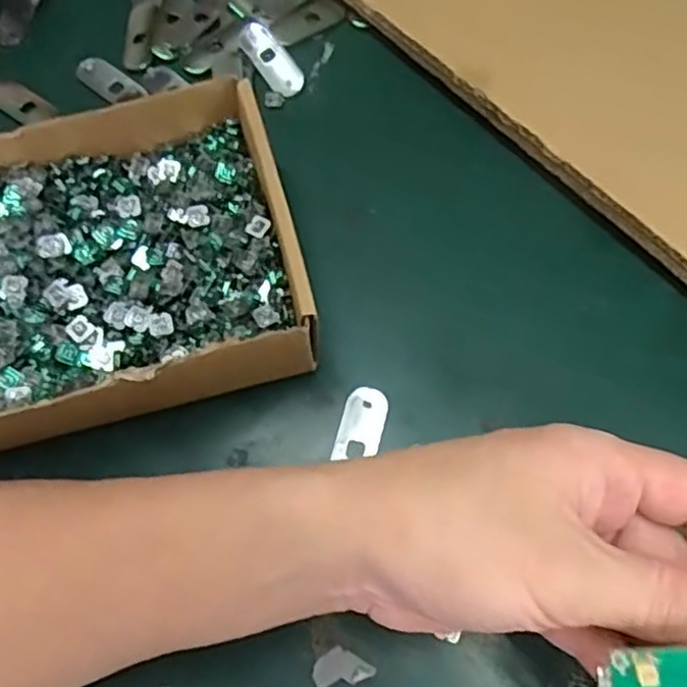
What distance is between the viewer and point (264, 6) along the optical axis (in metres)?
0.40

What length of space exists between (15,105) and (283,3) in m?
0.16

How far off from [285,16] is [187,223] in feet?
0.52

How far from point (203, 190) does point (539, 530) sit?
0.22 meters

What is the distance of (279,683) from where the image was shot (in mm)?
273

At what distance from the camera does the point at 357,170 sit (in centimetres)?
36.5

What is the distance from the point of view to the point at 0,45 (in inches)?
15.98

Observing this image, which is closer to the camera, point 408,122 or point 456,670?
point 456,670

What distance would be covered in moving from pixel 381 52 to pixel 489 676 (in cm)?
31.6

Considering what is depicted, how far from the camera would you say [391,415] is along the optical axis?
12.15 inches

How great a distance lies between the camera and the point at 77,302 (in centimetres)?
31.0

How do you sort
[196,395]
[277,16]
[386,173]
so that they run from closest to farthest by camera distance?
[196,395]
[386,173]
[277,16]

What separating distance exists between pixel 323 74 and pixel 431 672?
0.30 metres

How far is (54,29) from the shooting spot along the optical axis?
0.41m

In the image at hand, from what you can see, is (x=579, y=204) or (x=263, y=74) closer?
(x=579, y=204)

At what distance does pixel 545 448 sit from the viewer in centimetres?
21.1

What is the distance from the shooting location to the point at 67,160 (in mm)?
335

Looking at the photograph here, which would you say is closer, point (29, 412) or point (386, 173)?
point (29, 412)

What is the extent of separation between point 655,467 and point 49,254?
26.1 centimetres

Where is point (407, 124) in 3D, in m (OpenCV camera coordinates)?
(0.034, -0.117, 0.373)

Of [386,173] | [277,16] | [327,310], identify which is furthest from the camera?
[277,16]

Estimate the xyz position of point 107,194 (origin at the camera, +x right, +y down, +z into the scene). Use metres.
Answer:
(-0.113, -0.072, 0.333)

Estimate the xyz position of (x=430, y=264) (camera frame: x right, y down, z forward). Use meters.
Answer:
(0.042, -0.038, 0.338)
